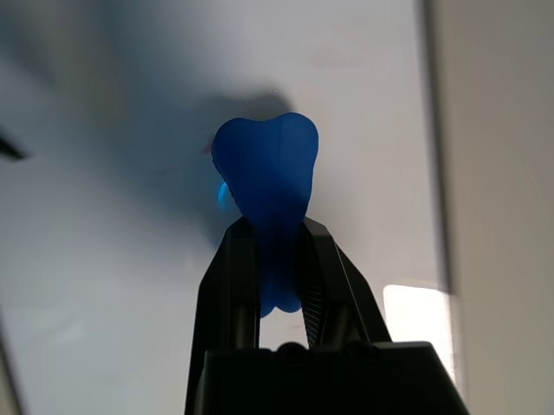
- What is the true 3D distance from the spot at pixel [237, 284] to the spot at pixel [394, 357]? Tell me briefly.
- Around 4.1 centimeters, point to point.
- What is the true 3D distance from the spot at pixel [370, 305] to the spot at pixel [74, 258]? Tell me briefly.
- Around 13.9 centimeters, point to point.
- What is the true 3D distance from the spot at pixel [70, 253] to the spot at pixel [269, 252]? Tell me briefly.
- Around 10.0 centimeters, point to point.
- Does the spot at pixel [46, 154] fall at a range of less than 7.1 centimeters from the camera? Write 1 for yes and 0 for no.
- 0
